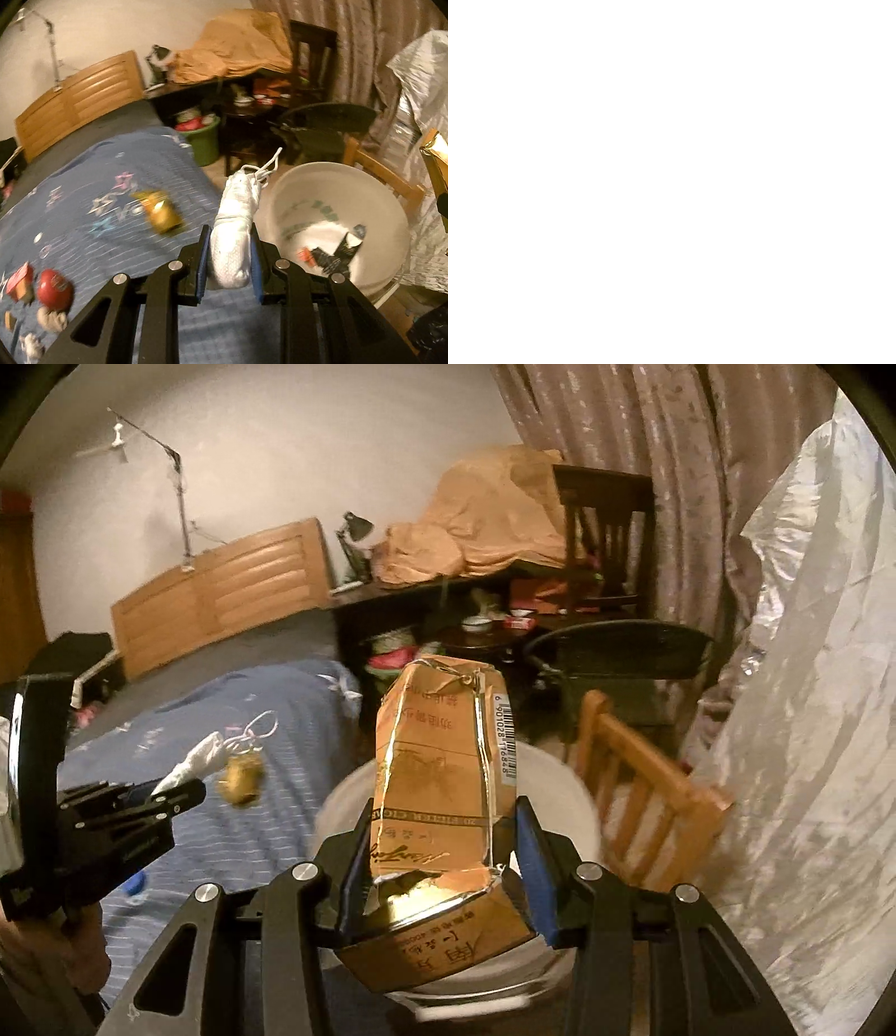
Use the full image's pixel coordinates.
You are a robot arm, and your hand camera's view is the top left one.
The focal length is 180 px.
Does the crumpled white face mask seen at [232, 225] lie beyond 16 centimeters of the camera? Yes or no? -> No.
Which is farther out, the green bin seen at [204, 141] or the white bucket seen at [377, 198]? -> The green bin.
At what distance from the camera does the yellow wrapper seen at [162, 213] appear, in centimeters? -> 27.1 centimeters.
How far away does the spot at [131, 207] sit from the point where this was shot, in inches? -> 12.8 inches.
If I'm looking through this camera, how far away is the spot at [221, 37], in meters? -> 1.192 meters.
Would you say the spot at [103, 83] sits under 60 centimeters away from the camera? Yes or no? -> No.
